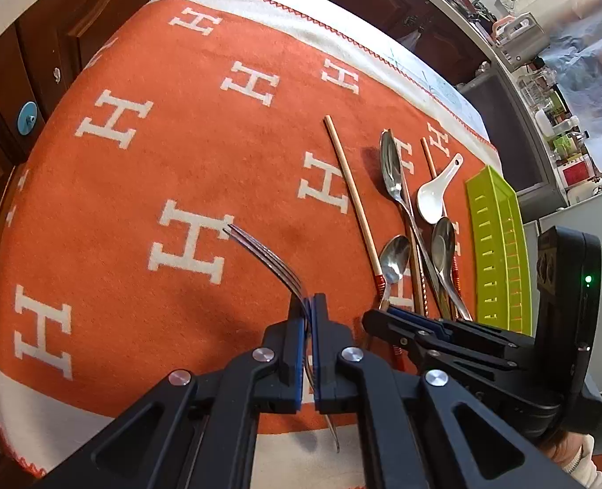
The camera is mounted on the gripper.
Find the distance between the point at <148, 361> and the camera. Reply in plain English. It's 12.9 centimeters away.
Estimate the distance between the camera and the point at <224, 206>. Reply in plain English. I'd estimate 17.3 centimeters.
Depth estimate for the point at <140, 333>, please. Reply in plain English. Looks like 13.1 centimeters.
Estimate the camera's range to the point at <459, 258>. Reply in plain English. The depth is 28.7 centimeters.
Measure how much further back the point at <144, 150> is relative to the point at <443, 353>. Reply in plain English. Depth difference is 2.8 centimeters.
